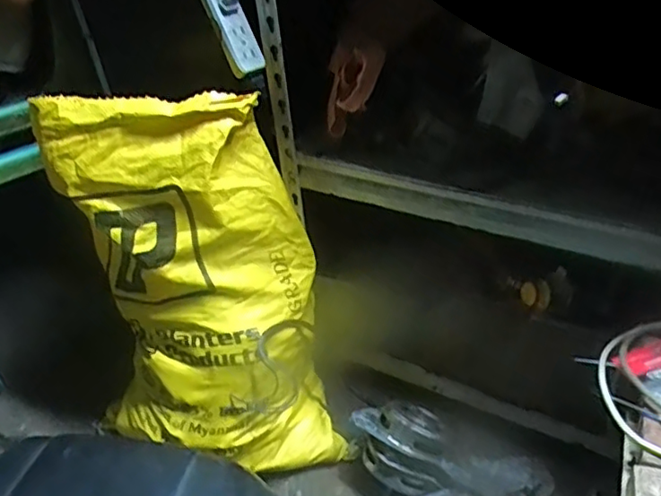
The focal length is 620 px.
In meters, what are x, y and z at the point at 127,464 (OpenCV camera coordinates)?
(-0.212, 0.226, 0.645)

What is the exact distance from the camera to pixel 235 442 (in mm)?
871

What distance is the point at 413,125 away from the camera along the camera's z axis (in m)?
0.792

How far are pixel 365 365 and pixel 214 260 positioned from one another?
1.130 feet

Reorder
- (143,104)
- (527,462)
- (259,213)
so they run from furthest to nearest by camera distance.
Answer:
1. (527,462)
2. (259,213)
3. (143,104)

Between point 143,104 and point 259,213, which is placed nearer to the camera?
point 143,104

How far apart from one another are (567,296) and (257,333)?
41.1 centimetres

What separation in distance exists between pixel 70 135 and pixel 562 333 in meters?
0.686

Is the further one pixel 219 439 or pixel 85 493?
pixel 219 439

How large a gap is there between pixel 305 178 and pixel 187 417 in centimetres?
37.9

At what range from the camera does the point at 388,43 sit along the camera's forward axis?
2.739 ft

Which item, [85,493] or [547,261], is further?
[547,261]

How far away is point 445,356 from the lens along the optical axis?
3.160 ft

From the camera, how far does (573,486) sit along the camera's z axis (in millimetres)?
912

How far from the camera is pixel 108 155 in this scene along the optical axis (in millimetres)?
755

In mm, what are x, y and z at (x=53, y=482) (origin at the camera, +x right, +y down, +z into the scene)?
(-281, 238, 621)

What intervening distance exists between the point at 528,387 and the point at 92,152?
2.218 ft

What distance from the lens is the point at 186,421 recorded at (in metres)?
0.865

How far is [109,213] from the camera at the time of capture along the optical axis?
0.772 meters

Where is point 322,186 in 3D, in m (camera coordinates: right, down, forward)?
(-0.012, -0.091, 0.911)

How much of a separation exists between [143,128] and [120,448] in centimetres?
37.0

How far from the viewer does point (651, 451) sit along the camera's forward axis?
1.791 ft

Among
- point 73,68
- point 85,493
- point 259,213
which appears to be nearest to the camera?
point 85,493
